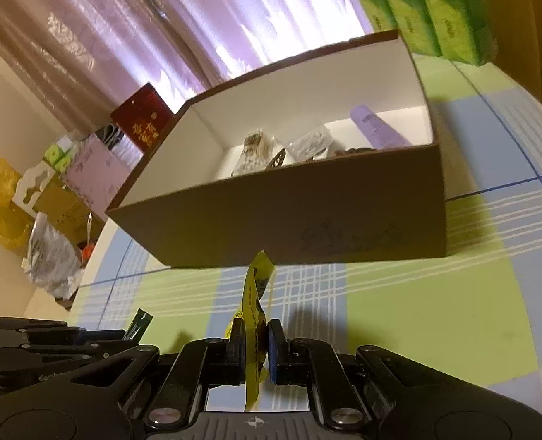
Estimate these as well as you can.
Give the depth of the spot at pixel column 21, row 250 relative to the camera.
The depth is 124.6 cm.
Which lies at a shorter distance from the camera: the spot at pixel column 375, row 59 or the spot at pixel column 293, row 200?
The spot at pixel column 293, row 200 is nearer the lens.
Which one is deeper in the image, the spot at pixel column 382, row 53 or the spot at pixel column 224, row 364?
The farther one is the spot at pixel column 382, row 53.
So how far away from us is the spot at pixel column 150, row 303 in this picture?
About 37.1 cm.
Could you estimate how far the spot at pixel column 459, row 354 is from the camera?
Approximately 17.5 cm.
